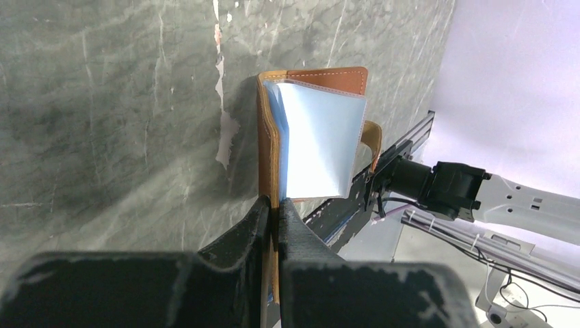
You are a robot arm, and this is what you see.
**depth of the spot at (554, 96)
Use inches. No need to be exact.**
Approx. 23 inches.

**Out of the spot at (23, 223) and the spot at (507, 165), which one is the farther away?**
The spot at (507, 165).

**Which object lies further away from the lens, the spot at (390, 275) or the spot at (55, 78)?**
The spot at (55, 78).

**What's the range from the camera to the spot at (18, 188) in inches? No need to be exact.**
Approx. 4 inches.

